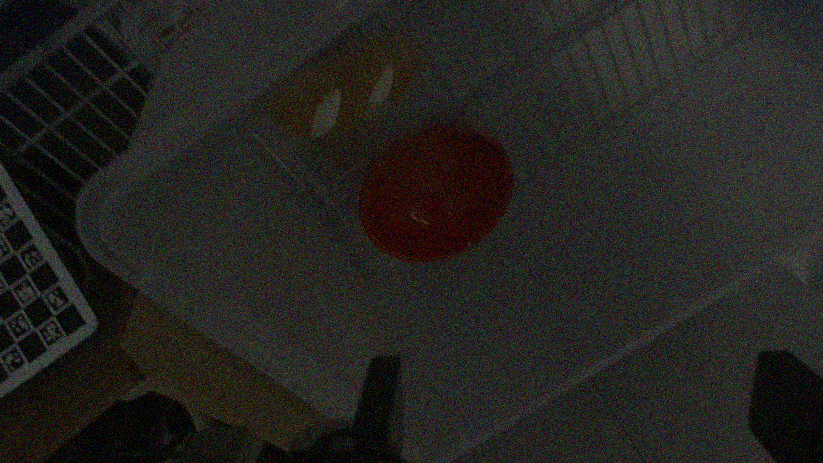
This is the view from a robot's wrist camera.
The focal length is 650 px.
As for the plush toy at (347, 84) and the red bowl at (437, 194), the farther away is the red bowl.
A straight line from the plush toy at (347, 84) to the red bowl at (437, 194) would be 17.8 cm long.
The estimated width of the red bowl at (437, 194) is 15.9 cm.
